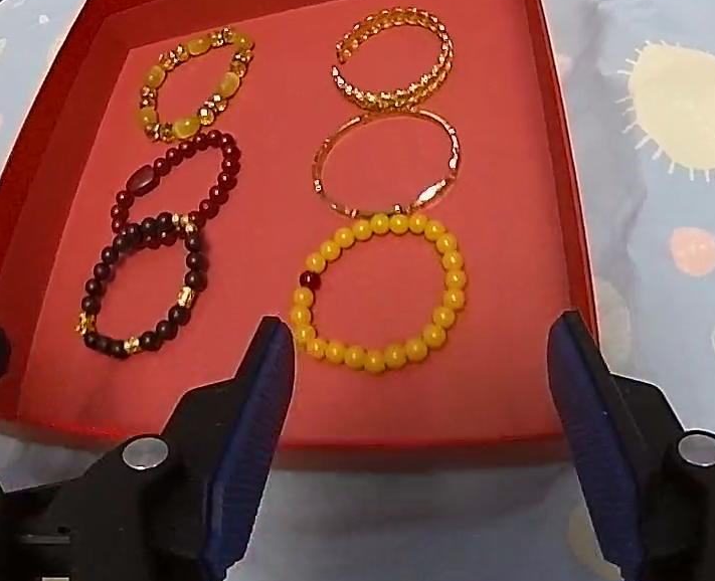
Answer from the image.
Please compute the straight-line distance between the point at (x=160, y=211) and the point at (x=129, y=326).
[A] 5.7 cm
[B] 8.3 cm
[A] 5.7 cm

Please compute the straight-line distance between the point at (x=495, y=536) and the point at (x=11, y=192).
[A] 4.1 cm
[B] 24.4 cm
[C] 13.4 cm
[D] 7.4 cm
[B] 24.4 cm

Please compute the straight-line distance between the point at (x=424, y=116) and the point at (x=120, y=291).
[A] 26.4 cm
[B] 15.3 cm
[B] 15.3 cm

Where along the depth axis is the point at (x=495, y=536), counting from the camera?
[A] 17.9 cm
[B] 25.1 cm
[A] 17.9 cm

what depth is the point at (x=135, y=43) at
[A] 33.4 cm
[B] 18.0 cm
[A] 33.4 cm

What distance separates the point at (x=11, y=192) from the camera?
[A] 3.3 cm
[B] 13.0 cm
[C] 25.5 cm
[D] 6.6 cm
[C] 25.5 cm

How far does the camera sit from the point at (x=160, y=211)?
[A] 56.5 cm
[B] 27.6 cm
[B] 27.6 cm

